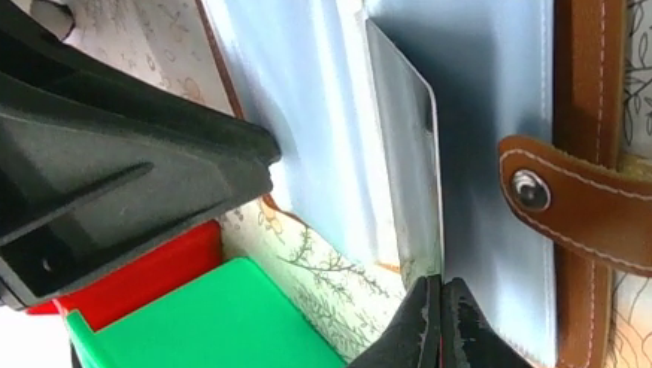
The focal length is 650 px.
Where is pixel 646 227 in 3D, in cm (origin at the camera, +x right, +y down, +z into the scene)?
(5.7, 0.8, 10.7)

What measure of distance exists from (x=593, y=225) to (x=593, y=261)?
0.068 ft

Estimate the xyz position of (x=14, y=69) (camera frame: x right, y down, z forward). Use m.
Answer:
(-0.092, -0.034, 0.216)

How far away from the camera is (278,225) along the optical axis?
0.277 m

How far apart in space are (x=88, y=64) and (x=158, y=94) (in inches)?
0.86

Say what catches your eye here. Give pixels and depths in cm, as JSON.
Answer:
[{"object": "open card holder", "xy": [584, 87], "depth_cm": 11.8}]

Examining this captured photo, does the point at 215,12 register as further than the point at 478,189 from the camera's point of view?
Yes

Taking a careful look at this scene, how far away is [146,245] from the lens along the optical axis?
21.6 centimetres

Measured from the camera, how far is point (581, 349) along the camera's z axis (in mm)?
146

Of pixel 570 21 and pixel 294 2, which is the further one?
pixel 294 2

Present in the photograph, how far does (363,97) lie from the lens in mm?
176

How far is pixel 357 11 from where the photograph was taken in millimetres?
164

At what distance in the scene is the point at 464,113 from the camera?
146mm

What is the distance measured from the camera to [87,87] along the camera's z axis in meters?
0.218

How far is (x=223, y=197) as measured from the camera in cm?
21.2

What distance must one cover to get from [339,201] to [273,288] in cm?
11.2

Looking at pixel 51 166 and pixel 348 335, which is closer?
pixel 51 166
